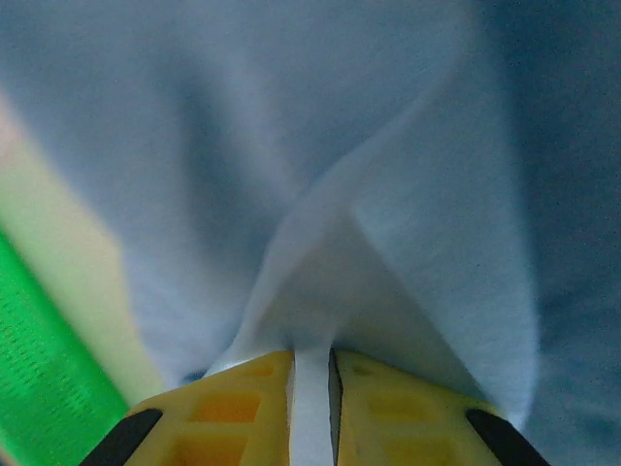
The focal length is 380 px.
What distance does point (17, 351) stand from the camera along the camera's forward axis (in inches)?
13.88

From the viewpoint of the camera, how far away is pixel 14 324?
13.92 inches

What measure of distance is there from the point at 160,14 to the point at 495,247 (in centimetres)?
9.4

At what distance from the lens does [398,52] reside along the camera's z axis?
0.066 metres

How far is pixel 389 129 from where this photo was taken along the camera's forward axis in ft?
0.223

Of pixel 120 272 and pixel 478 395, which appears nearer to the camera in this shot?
pixel 478 395

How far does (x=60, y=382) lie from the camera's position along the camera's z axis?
1.253 ft

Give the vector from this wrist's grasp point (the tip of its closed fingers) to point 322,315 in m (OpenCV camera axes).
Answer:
(0.002, -0.014, -0.005)

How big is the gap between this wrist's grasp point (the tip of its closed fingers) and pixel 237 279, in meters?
0.039

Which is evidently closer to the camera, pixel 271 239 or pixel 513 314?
pixel 513 314

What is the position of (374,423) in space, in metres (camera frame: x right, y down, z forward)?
(0.010, 0.031, 0.061)

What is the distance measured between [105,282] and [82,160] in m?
0.100

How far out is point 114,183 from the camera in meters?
0.159

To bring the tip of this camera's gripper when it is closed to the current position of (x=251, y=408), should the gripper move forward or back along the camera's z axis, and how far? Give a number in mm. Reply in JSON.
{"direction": "back", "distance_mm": 23}

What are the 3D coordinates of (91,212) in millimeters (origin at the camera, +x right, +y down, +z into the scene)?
(-110, -11, 191)

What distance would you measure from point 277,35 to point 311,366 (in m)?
0.076

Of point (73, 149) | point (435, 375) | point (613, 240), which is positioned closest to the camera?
point (613, 240)

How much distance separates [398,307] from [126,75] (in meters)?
0.104

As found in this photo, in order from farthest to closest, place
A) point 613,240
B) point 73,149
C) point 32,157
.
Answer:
point 32,157, point 73,149, point 613,240

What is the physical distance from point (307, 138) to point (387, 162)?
22 millimetres

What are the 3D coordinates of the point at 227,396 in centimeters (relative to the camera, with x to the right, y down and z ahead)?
(-1.5, 3.1, 7.2)

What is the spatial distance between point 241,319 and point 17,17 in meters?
0.134

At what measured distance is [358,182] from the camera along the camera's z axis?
7.2 centimetres

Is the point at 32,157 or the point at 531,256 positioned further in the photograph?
the point at 32,157

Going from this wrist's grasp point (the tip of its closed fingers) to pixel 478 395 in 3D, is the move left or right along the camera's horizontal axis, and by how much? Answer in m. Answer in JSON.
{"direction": "right", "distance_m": 0.035}

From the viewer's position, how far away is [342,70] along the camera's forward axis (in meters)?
0.074

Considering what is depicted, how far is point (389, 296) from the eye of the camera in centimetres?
7.9
